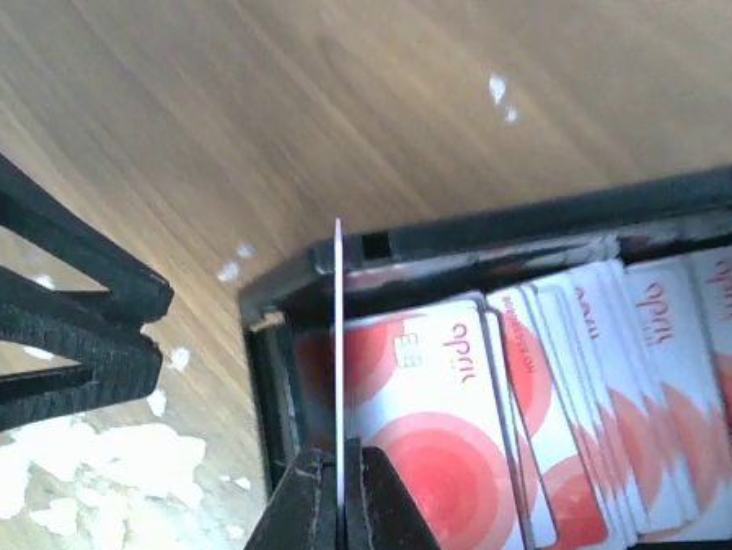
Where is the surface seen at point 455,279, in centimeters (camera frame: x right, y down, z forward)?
(2.8, 0.1, 20.0)

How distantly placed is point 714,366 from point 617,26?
126mm

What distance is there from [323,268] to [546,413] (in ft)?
0.31

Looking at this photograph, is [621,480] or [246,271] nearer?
[621,480]

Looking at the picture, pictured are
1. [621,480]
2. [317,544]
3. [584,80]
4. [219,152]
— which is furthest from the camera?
[219,152]

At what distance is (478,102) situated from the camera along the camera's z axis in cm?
24.2

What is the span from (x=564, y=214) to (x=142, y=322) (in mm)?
119

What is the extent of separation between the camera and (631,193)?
156mm

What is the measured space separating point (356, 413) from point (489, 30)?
0.15m

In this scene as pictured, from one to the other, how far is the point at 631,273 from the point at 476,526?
9.7 centimetres

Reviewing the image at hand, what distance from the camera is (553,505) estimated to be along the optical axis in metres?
0.21

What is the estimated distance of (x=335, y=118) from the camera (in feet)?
0.82

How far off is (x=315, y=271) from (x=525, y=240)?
0.175ft

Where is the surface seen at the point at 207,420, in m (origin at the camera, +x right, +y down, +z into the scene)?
(-0.061, 0.056, 0.245)

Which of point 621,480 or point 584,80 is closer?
point 621,480

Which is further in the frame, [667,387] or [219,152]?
[219,152]

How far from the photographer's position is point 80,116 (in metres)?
0.27

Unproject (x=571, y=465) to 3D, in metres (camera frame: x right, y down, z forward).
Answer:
(0.065, 0.060, 0.206)

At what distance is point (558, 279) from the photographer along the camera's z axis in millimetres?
216

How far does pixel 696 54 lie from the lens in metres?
0.23

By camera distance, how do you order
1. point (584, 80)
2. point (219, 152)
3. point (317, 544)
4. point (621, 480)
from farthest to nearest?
point (219, 152)
point (584, 80)
point (621, 480)
point (317, 544)

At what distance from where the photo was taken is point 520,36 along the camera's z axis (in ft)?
0.80

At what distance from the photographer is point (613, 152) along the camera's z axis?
9.12 inches
